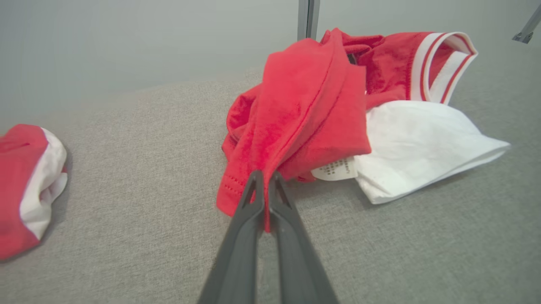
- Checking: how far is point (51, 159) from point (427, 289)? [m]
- about 0.324 meters
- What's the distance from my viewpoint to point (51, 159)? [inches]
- about 7.4 inches
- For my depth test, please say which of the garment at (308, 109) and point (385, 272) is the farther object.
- point (385, 272)
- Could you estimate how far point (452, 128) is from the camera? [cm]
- about 15.4 centimeters
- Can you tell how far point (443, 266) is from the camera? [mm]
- about 134 millimeters
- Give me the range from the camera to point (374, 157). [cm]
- about 16.4 centimeters
